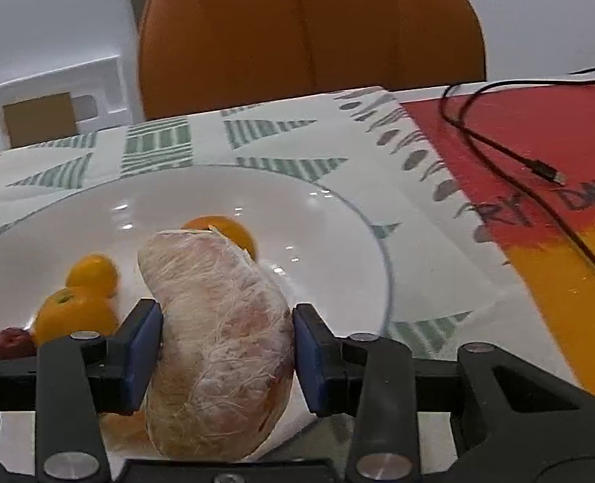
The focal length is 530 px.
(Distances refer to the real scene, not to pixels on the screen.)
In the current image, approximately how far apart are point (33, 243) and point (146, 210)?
66mm

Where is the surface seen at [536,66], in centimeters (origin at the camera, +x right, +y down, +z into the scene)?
(53.4, -36.5, 103.9)

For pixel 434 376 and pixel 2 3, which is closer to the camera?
pixel 434 376

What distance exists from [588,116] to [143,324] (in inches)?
16.97

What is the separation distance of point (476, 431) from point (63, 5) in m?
1.720

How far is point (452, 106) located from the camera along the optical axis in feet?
1.459

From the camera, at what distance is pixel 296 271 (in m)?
0.250

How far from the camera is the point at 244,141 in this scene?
1.324ft

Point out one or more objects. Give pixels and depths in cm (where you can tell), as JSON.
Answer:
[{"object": "black cable", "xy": [541, 171]}, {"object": "small red fruit", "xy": [13, 344], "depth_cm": 20.6}, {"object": "large peeled pomelo segment", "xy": [216, 342], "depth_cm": 12.1}, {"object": "plate", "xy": [327, 242], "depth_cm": 24.5}]

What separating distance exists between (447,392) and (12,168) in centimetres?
44.4

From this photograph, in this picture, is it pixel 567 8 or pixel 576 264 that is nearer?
pixel 576 264

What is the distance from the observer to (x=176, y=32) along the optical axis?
2.024 feet

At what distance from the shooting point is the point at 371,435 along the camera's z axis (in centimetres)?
6.8

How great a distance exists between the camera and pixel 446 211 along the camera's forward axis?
276 millimetres

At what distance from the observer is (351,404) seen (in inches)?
3.84

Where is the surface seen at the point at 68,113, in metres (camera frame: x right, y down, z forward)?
(-0.732, -0.403, 1.563)

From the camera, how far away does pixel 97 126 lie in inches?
64.17

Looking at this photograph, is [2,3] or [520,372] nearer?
[520,372]
